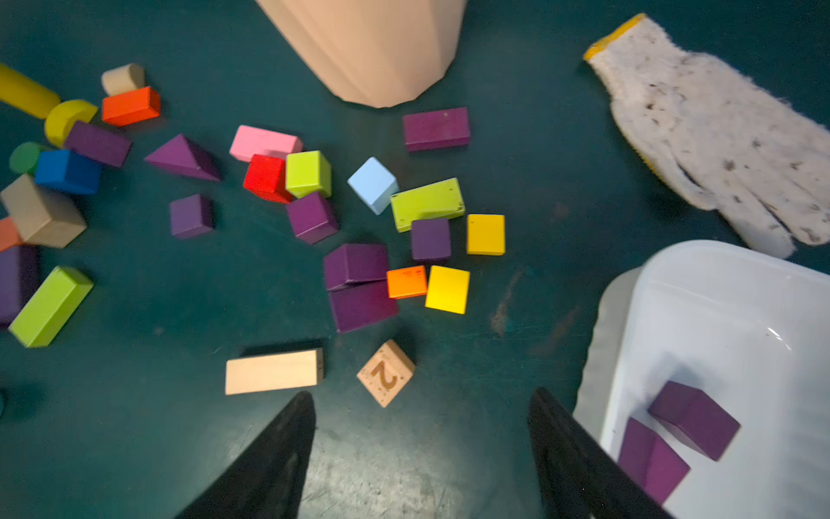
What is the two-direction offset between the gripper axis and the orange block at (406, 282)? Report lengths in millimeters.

Shift 9 mm to the left and 38 mm down.

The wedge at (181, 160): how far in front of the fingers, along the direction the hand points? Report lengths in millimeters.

Close to 205 mm.

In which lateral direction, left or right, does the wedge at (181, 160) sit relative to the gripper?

It's left for the wedge at (181, 160).

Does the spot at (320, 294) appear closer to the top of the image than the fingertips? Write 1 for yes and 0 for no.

1.

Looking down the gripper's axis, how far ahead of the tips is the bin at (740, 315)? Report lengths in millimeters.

The bin at (740, 315): 118 mm.

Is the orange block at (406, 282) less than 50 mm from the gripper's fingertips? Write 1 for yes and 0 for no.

0

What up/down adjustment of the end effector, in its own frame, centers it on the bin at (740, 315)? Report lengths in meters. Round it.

For the arm to point straight at the bin at (740, 315), its up/down shift in the gripper's frame is 0.06 m down.

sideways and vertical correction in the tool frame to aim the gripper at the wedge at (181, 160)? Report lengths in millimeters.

To line the gripper up with the wedge at (181, 160) in its own frame, it should move 216 mm to the left and 34 mm up.

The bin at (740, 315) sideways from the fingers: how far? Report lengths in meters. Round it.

Probably 0.25 m to the right.

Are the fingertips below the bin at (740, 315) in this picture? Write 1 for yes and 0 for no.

1.

